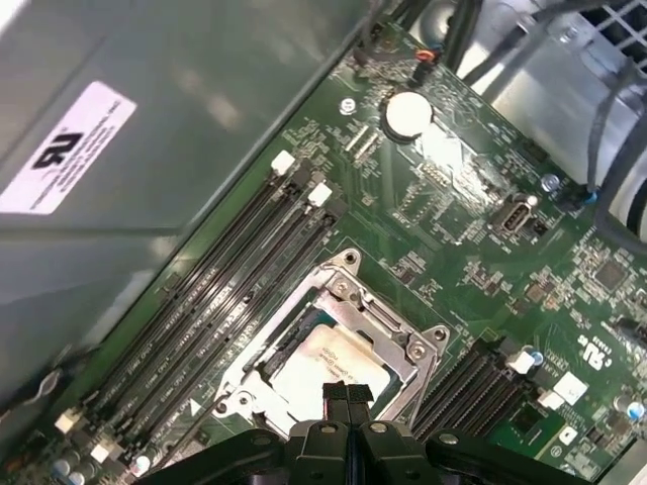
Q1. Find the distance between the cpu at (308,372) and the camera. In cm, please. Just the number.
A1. 18.4

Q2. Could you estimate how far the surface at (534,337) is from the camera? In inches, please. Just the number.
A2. 7.6

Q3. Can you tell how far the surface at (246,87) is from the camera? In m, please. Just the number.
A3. 0.126

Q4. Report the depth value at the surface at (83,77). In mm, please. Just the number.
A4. 66

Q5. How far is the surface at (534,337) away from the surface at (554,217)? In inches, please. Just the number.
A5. 2.3

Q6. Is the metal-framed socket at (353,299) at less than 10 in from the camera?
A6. yes

